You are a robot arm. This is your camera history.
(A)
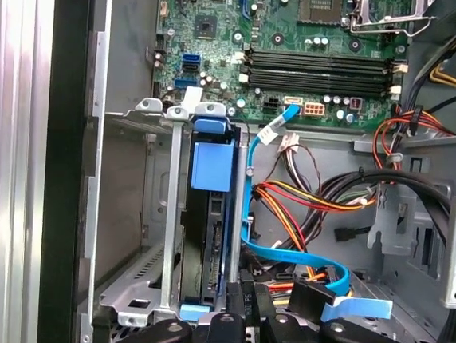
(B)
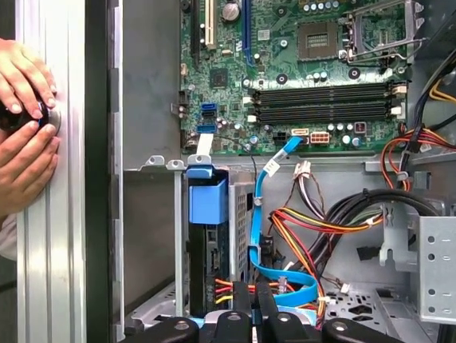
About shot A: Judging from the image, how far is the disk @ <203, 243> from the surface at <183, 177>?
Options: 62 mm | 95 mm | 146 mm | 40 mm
40 mm
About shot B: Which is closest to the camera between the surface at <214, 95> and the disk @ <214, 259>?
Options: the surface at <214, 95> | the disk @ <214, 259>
the disk @ <214, 259>
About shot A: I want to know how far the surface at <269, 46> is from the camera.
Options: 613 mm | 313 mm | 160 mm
313 mm
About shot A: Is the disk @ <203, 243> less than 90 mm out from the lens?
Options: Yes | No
No
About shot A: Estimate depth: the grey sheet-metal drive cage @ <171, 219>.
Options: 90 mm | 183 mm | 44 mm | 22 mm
183 mm
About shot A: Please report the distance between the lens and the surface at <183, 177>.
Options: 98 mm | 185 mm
185 mm
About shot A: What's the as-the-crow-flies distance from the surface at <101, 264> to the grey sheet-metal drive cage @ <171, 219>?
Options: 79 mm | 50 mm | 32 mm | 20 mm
79 mm
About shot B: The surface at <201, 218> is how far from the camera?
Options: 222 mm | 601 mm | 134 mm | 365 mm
222 mm
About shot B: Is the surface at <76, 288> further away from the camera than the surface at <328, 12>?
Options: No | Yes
Yes
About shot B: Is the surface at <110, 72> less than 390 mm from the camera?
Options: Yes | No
Yes
